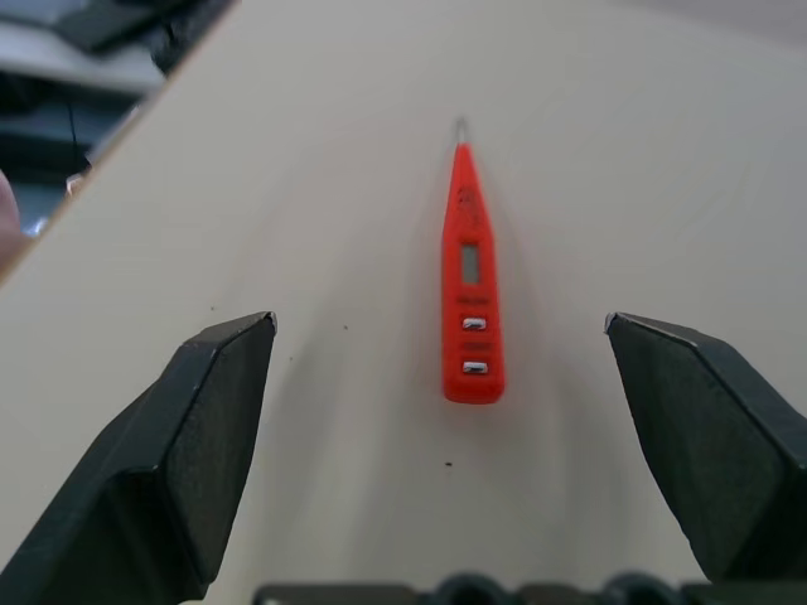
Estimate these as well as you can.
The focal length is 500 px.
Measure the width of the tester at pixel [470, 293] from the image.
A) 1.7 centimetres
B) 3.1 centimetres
A)

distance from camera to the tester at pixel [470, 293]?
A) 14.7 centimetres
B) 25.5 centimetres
A)

